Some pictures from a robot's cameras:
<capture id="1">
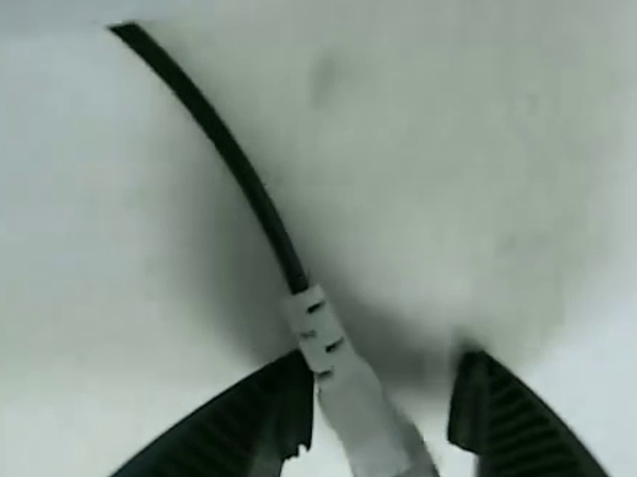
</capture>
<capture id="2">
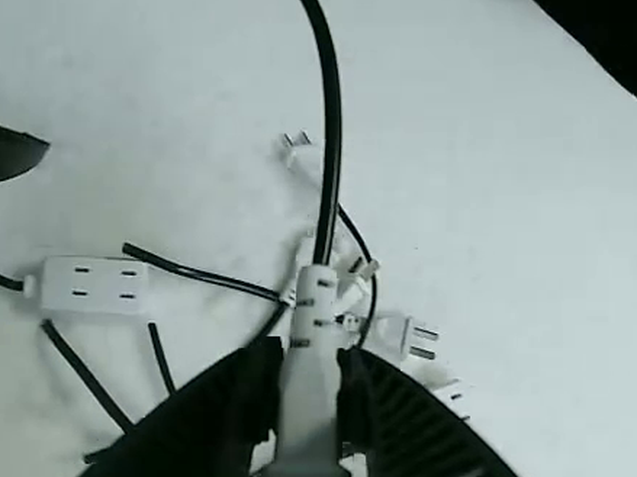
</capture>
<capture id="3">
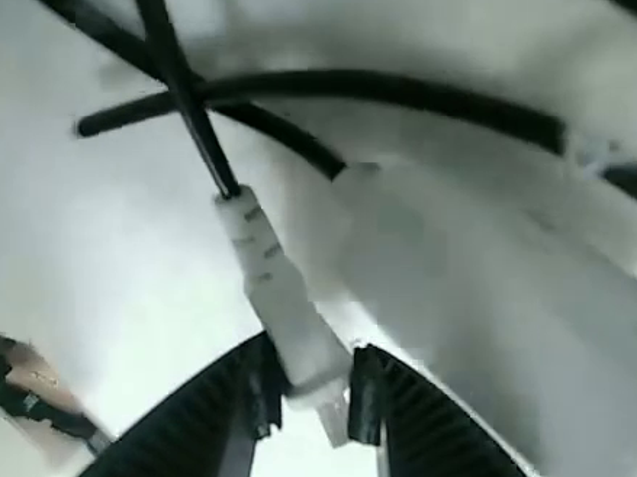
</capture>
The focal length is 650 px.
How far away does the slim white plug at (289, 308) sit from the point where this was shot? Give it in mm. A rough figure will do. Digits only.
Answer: 121
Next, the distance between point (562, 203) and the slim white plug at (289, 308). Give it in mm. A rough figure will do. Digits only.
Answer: 51
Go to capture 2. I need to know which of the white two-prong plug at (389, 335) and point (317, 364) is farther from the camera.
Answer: white two-prong plug at (389, 335)
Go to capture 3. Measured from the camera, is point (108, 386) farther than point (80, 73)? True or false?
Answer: True.
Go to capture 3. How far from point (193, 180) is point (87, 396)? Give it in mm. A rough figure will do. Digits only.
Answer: 102
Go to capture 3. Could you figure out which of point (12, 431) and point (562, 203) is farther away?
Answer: point (12, 431)
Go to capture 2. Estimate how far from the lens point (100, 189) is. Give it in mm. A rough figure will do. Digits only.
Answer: 357
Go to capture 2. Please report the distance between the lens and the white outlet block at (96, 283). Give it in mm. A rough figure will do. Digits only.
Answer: 320
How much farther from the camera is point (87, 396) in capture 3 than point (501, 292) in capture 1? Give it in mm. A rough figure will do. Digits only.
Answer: 89
